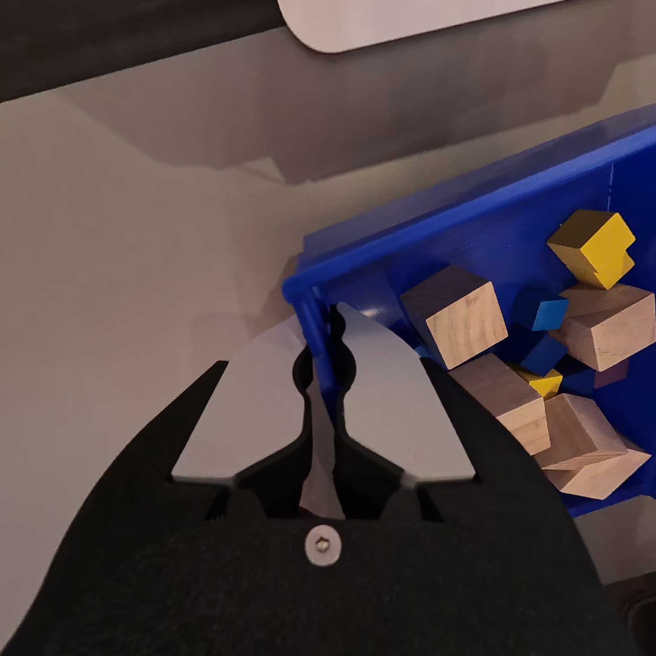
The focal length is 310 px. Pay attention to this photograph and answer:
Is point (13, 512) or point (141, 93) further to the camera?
point (13, 512)

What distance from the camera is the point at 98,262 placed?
0.682ft

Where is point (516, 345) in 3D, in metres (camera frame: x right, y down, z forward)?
(0.128, 0.012, 0.209)

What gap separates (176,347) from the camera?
0.230 m

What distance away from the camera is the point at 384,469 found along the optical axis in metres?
0.064

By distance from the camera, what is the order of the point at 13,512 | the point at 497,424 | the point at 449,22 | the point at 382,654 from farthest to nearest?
1. the point at 13,512
2. the point at 449,22
3. the point at 497,424
4. the point at 382,654

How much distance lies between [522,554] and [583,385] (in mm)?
224

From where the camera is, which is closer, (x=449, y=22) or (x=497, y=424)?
(x=497, y=424)

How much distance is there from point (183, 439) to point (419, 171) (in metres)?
0.214

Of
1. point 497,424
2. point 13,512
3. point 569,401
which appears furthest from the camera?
point 13,512

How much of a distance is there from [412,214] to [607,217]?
13.2 centimetres

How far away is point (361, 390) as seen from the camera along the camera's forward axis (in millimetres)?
84

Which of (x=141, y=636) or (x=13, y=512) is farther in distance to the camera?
(x=13, y=512)

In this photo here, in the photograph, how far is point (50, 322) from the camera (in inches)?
8.51

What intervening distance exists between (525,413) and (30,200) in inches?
13.04

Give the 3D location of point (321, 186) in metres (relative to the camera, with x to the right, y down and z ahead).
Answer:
(-0.005, -0.094, 0.207)

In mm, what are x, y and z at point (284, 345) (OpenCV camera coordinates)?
(-14, 6, 100)

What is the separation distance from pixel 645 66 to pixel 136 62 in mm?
318

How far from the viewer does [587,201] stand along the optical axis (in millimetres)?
187

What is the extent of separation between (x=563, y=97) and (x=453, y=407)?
9.63 inches

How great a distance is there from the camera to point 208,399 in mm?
80

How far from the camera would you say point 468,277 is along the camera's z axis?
16.8 centimetres

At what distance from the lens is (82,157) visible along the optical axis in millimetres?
190
